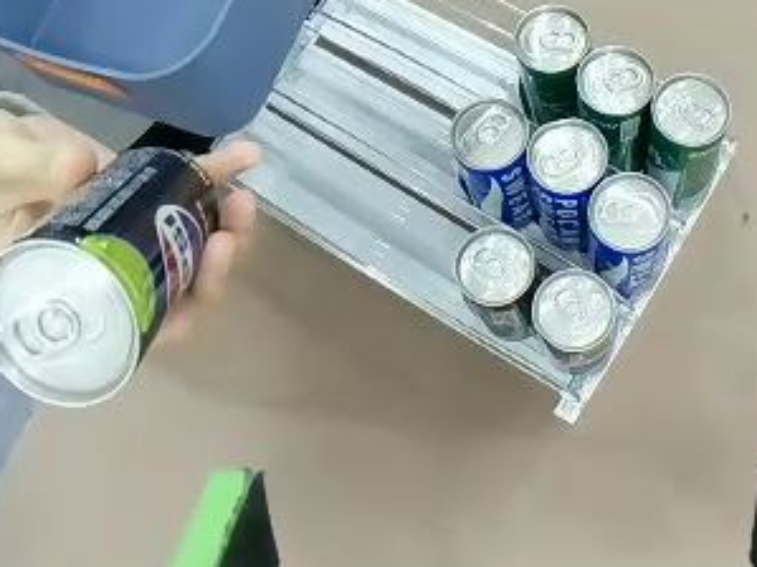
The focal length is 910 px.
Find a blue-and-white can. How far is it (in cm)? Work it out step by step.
Position in the image: (492, 127)
Opposite edges: (458, 168), (526, 162)
Size in pixels = sqrt((526 - 458)^2 + (168 - 162)^2) = 68 px
Actual size: about 4.4 cm
Distance from the camera = focal length * actual size / size in pixels = 910 * 4.4 / 68 = 58.9 cm
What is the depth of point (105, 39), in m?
0.554
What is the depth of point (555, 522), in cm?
63.2
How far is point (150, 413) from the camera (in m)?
0.681
